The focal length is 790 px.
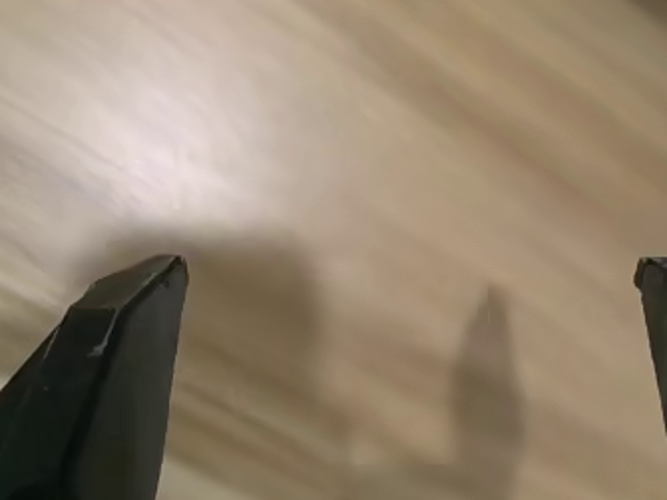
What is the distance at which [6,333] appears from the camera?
0.524 feet

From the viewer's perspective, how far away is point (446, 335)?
0.589 feet

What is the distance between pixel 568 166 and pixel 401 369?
0.063 meters

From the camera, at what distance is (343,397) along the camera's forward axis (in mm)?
174

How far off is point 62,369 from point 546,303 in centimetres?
12.4

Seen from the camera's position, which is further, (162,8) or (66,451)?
(162,8)

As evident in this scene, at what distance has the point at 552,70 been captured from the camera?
185 mm

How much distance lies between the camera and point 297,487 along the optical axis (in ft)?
0.565

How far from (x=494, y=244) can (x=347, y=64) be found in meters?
0.053

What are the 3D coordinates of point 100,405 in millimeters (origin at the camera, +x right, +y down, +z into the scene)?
(-25, 17, 87)

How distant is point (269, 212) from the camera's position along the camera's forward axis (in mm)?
171

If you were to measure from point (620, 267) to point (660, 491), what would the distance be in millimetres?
56

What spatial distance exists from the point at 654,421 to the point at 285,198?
0.345 feet

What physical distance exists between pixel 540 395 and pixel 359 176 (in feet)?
0.219

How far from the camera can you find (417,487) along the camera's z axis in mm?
178

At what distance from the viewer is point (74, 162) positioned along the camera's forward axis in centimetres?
16.3

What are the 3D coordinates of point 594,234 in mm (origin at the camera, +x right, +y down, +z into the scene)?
(63, -4, 187)

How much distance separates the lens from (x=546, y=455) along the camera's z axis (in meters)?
0.185

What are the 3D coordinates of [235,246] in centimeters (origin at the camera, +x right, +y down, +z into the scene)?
(-2.1, -0.1, 17.0)

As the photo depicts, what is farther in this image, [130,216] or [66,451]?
[130,216]
